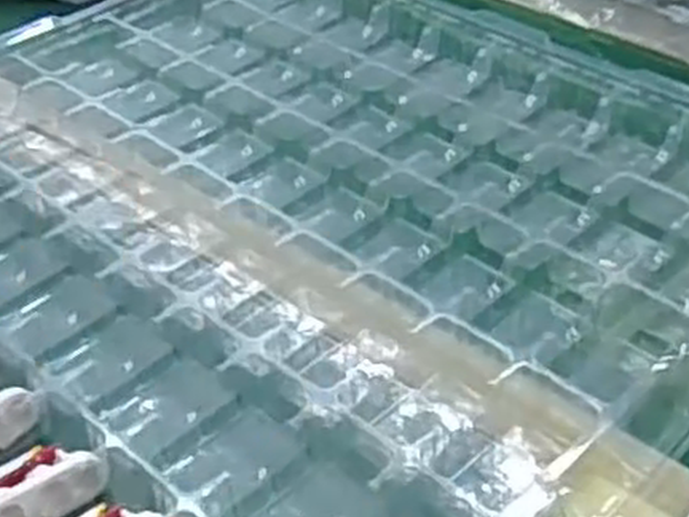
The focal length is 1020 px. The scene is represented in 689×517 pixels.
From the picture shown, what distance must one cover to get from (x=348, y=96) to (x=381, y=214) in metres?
0.115

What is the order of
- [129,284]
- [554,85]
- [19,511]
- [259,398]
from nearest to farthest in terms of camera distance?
1. [19,511]
2. [259,398]
3. [129,284]
4. [554,85]

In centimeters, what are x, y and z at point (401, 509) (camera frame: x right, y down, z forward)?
(2.2, 9.7, 39.3)

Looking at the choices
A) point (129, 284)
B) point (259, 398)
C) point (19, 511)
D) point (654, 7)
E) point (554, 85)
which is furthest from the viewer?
point (654, 7)

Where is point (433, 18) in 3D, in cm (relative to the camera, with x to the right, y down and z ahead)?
(5.7, -15.6, 67.0)

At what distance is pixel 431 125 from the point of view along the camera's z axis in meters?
0.609

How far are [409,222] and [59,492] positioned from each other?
235mm

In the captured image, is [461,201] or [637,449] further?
[461,201]

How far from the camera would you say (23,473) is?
40.0 centimetres

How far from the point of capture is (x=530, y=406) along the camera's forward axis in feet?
1.454

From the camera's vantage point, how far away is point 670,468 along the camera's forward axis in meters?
0.408

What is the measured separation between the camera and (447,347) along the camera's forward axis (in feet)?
1.508

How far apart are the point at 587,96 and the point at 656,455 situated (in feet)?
0.867

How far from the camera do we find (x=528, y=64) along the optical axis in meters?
0.622

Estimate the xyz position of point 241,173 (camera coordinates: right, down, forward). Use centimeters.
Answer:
(-5.8, -4.8, 58.0)

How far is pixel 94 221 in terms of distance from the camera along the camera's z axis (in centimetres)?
51.6

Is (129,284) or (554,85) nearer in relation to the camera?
(129,284)

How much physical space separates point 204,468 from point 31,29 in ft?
1.226

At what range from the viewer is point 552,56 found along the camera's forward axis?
61.6 centimetres

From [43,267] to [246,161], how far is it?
0.131 meters

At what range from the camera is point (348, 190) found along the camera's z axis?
1.853ft

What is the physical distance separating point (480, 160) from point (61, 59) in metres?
0.283
